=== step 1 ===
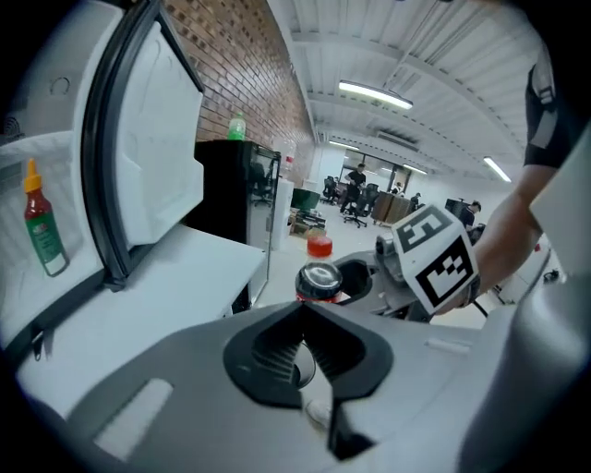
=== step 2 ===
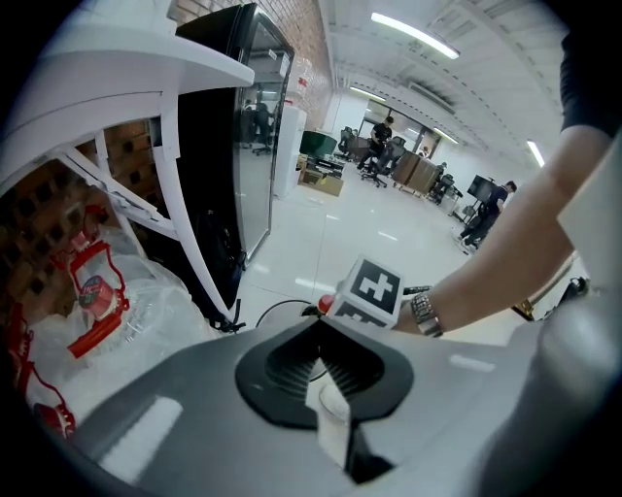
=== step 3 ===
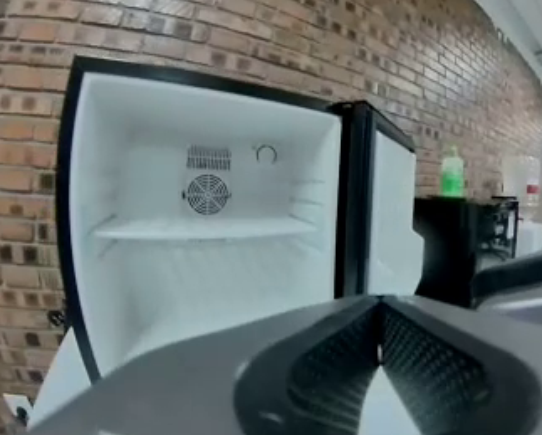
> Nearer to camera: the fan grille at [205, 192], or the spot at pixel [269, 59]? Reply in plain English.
In the depth comparison of the fan grille at [205, 192] and the spot at pixel [269, 59], the closer one is the fan grille at [205, 192].
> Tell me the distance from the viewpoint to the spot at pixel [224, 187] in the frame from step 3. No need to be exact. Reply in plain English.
The spot at pixel [224, 187] in the frame from step 3 appears at a camera distance of 0.6 metres.
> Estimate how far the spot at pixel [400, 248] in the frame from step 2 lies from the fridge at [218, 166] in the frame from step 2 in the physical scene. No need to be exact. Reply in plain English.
Going straight from the fridge at [218, 166] in the frame from step 2 to the spot at pixel [400, 248] in the frame from step 2 covers 1.6 metres.
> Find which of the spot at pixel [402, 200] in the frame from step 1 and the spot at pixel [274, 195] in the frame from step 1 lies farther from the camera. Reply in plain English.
Of the two, the spot at pixel [402, 200] in the frame from step 1 and the spot at pixel [274, 195] in the frame from step 1, the farther is the spot at pixel [402, 200] in the frame from step 1.
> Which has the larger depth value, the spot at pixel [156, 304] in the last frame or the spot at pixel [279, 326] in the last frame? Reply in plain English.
Between the spot at pixel [156, 304] in the last frame and the spot at pixel [279, 326] in the last frame, the greater distance from the camera belongs to the spot at pixel [156, 304] in the last frame.
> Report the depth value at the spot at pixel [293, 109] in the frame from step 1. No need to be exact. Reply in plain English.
Along the camera's viewing axis, the spot at pixel [293, 109] in the frame from step 1 is 1.7 metres out.
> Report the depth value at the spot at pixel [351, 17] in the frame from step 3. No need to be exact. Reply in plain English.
The distance from the camera to the spot at pixel [351, 17] in the frame from step 3 is 0.7 metres.
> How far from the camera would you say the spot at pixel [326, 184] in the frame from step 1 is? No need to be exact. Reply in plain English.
The range from the camera to the spot at pixel [326, 184] in the frame from step 1 is 4.8 metres.
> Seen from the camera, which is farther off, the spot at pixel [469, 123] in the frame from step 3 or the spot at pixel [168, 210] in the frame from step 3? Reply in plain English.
Given the spot at pixel [469, 123] in the frame from step 3 and the spot at pixel [168, 210] in the frame from step 3, the farther one from the lens is the spot at pixel [469, 123] in the frame from step 3.
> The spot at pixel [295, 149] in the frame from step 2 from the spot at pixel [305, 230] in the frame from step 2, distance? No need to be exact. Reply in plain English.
The actual distance between the spot at pixel [295, 149] in the frame from step 2 and the spot at pixel [305, 230] in the frame from step 2 is close to 0.8 metres.
